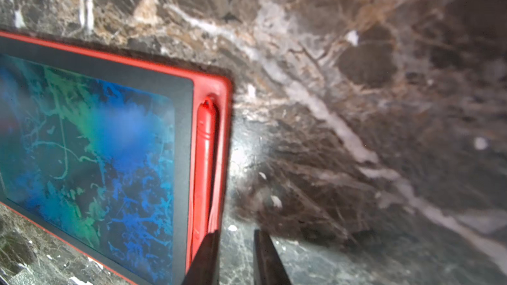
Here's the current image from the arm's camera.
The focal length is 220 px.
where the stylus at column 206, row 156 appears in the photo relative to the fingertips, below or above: Above.
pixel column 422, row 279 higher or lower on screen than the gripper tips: Lower.
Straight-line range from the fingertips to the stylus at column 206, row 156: 1.5 inches.
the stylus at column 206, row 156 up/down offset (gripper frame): 1.3 inches up.
